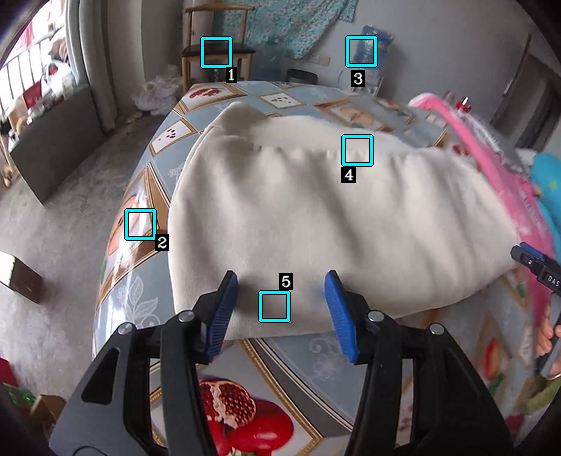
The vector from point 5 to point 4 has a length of nineteen centimetres.
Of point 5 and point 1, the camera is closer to point 5.
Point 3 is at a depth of one hundred twenty centimetres.
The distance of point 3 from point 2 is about one hundred eighty-five centimetres.
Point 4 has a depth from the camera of twenty-two centimetres.
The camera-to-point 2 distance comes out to seventeen centimetres.
